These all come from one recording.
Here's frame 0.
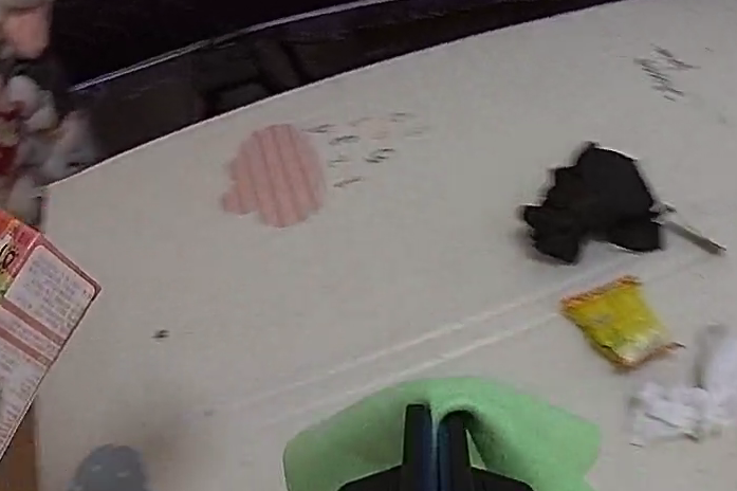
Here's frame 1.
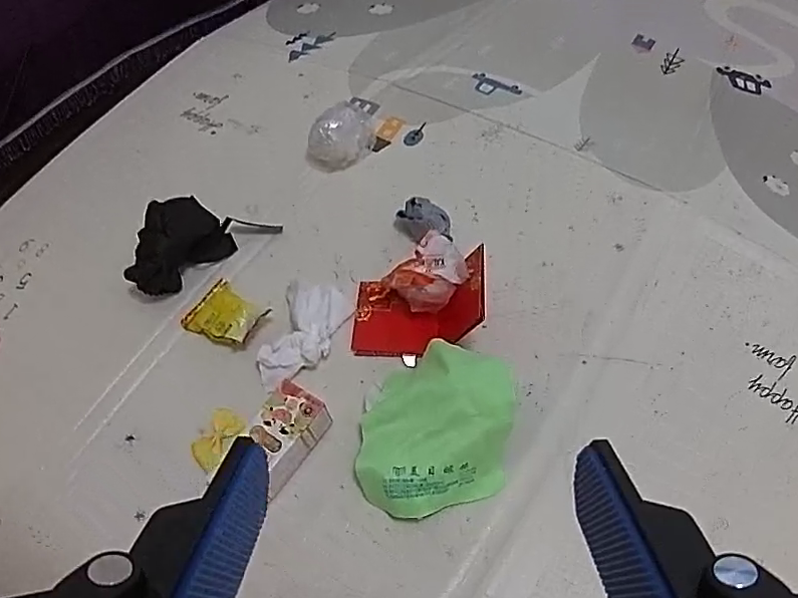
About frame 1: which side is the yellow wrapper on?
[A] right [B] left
B
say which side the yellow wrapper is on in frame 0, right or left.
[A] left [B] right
B
